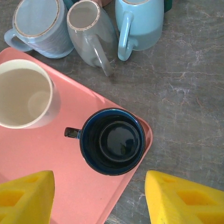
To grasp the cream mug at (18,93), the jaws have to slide left.
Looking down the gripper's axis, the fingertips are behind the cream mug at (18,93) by 173 mm.
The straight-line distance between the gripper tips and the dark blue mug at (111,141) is 228 mm.
